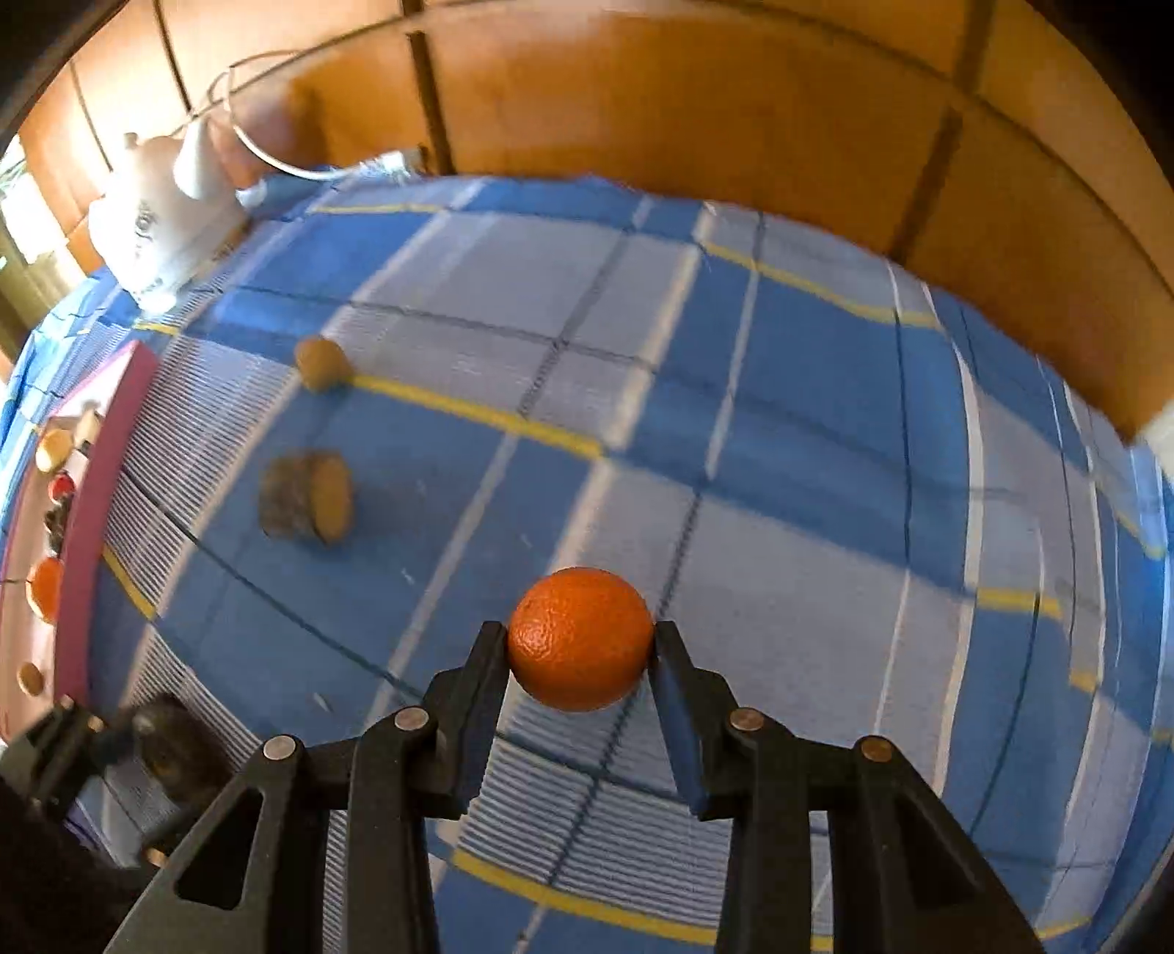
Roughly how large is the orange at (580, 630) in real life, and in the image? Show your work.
Real span ≈ 3.7 cm
Edges: (573, 710), (587, 567)
Span in pixels = √((587 - 573)² + (710 - 567)²) = 144 px
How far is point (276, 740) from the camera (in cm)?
6.3
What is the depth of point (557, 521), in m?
0.162
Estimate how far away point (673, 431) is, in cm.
17.5
